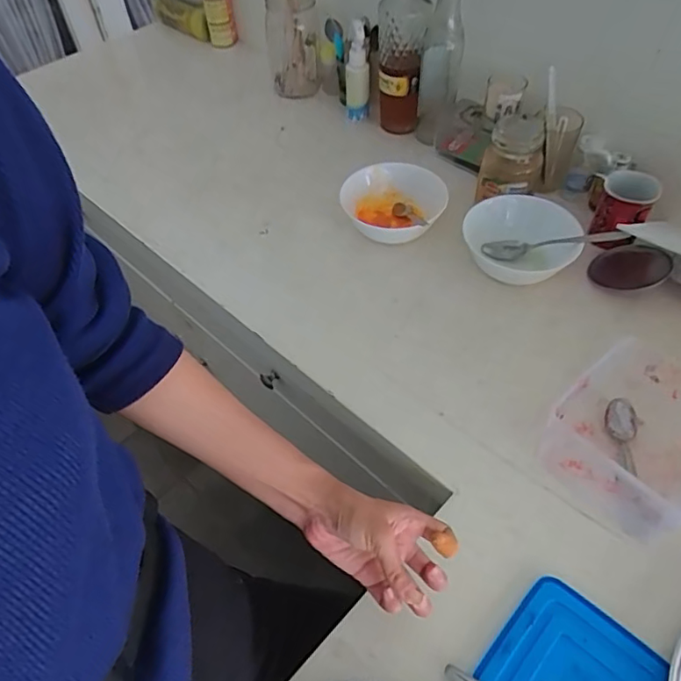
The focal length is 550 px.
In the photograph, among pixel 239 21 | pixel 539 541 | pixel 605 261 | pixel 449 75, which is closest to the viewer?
pixel 539 541

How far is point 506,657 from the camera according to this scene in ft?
1.426

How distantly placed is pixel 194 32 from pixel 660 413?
1104 millimetres

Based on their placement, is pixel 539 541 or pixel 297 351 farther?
pixel 297 351

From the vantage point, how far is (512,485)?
52.6 cm

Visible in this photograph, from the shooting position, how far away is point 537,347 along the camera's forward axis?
2.037ft

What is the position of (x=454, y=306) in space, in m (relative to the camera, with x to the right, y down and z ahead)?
(0.140, -0.041, 0.675)

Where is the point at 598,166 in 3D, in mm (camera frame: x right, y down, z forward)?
(336, -227, 719)

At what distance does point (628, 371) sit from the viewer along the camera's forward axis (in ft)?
1.817

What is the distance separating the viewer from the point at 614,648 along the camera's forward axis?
0.436 metres

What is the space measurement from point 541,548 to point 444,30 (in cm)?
65.3

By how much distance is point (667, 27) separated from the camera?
746 mm

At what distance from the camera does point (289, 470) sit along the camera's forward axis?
0.415m

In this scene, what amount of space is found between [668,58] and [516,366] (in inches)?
23.15

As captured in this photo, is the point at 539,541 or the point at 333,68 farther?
the point at 333,68

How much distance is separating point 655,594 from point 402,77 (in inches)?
27.72

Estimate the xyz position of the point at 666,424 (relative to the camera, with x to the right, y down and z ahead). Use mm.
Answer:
(327, 84, 551)

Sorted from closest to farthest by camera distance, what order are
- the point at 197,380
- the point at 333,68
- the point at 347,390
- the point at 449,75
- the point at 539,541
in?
the point at 197,380, the point at 539,541, the point at 347,390, the point at 449,75, the point at 333,68

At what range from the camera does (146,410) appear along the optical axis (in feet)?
1.264

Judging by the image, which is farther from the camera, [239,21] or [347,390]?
[239,21]

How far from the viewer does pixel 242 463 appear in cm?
40.7

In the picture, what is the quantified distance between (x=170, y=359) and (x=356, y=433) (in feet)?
0.920

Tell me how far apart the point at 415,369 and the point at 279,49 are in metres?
0.648
